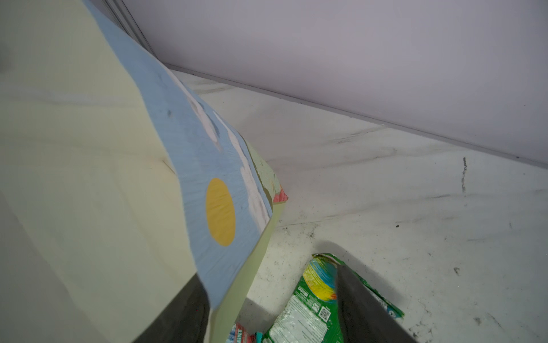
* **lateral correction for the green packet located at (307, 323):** Right.
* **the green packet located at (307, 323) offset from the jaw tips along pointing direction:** 7.8 centimeters.
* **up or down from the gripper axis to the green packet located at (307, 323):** Down.
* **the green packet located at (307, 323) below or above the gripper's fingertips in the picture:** Below.
